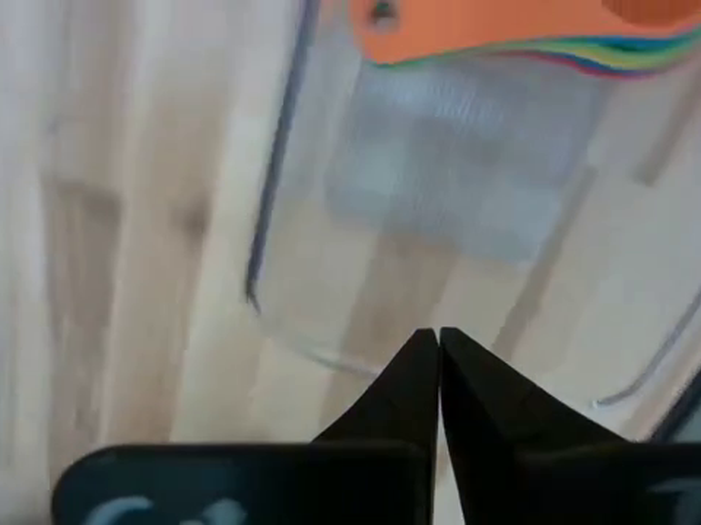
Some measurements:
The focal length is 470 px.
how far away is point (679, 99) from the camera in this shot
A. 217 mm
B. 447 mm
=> A
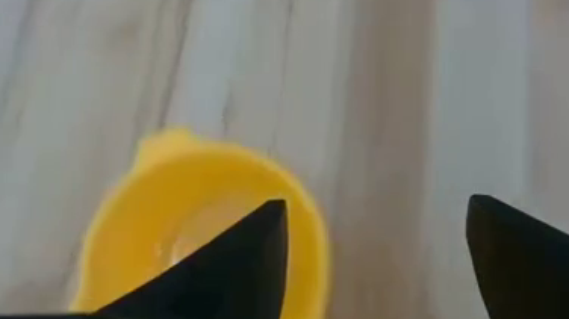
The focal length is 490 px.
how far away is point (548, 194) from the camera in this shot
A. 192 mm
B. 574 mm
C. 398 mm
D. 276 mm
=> A
